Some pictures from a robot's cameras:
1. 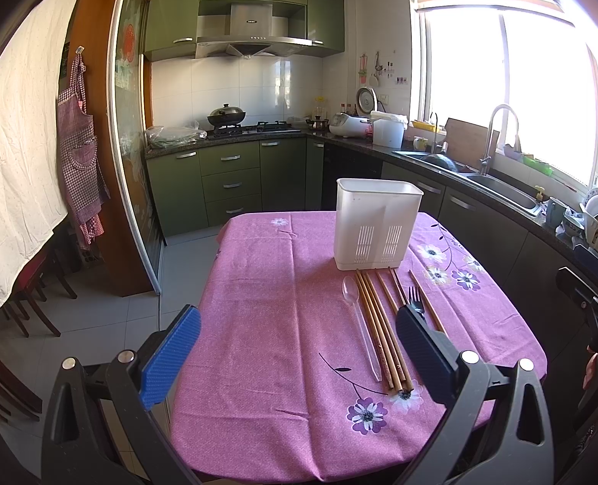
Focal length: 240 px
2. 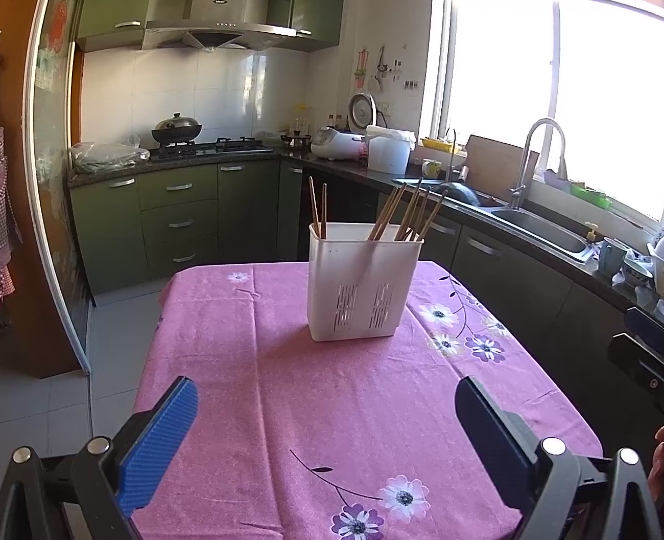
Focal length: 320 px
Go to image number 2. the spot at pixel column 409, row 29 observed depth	145.1 cm.
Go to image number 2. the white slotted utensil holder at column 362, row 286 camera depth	40.3 cm.
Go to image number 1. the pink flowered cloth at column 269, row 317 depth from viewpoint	33.3 cm.
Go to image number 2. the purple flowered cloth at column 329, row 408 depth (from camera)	33.2 cm.
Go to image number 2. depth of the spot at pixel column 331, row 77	201.9 cm.
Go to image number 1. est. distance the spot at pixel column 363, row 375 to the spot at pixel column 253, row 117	229.3 cm.
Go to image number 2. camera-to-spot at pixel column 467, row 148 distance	140.0 cm.
